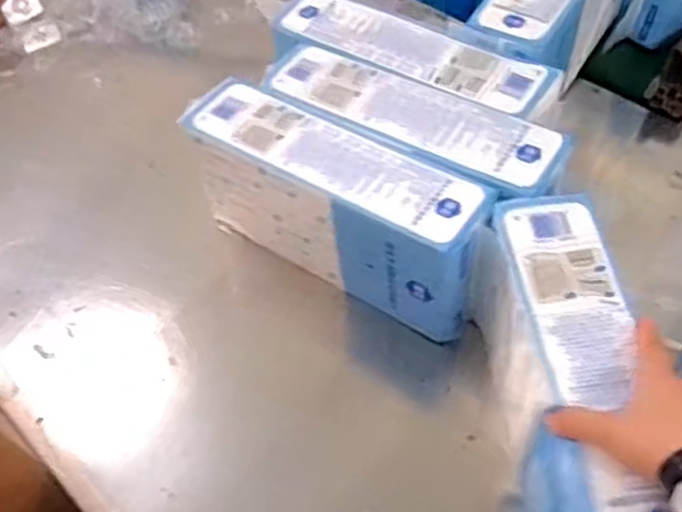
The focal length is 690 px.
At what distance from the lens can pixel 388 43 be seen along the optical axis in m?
0.759

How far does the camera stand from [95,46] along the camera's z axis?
3.359 ft

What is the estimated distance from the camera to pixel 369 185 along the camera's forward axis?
0.635 meters

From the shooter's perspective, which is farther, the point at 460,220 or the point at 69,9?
the point at 69,9

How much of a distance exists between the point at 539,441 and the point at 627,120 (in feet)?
2.209

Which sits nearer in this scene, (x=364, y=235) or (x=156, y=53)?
(x=364, y=235)

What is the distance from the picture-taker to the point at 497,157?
64.2cm

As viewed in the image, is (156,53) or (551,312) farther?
(156,53)

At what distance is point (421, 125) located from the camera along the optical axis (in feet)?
2.228

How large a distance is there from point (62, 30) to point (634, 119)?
84.9 cm

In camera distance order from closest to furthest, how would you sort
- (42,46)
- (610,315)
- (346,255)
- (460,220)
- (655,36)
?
1. (610,315)
2. (460,220)
3. (346,255)
4. (655,36)
5. (42,46)

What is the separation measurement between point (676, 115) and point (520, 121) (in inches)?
12.80

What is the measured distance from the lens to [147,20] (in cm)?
103.9

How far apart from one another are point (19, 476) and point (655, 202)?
0.722m

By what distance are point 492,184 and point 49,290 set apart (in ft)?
1.664

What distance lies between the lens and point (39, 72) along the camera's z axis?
100.8cm

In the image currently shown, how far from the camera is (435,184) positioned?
24.87 inches

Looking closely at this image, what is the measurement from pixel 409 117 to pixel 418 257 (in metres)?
0.151

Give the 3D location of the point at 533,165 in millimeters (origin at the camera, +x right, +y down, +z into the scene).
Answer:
(173, -81, 631)

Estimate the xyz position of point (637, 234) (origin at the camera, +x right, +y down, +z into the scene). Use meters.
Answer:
(0.328, -0.024, 0.773)

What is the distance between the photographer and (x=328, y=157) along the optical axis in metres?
0.661

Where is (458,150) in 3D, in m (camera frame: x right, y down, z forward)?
(0.110, -0.099, 0.658)

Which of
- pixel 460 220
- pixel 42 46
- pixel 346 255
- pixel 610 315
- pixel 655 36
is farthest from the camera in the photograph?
pixel 42 46
